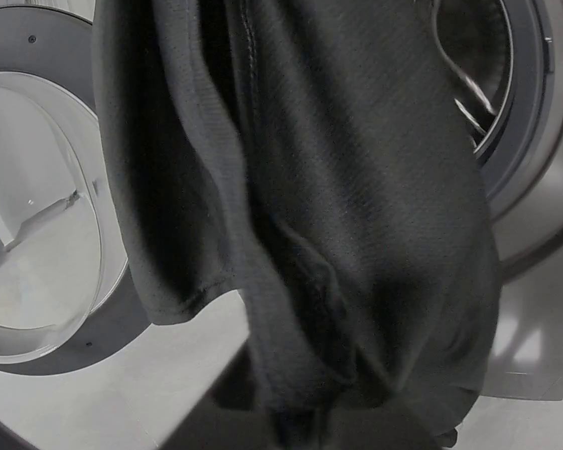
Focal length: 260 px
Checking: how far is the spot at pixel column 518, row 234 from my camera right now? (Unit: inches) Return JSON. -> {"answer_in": 6.3}
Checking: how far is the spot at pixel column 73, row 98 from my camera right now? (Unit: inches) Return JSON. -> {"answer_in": 8.5}
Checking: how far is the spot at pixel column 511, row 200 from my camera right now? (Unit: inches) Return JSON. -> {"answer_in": 5.9}
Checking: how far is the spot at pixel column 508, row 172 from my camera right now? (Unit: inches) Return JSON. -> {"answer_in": 5.5}
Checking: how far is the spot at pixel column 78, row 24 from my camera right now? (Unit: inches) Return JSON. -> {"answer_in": 7.5}
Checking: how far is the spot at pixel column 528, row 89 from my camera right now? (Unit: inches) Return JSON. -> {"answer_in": 4.1}
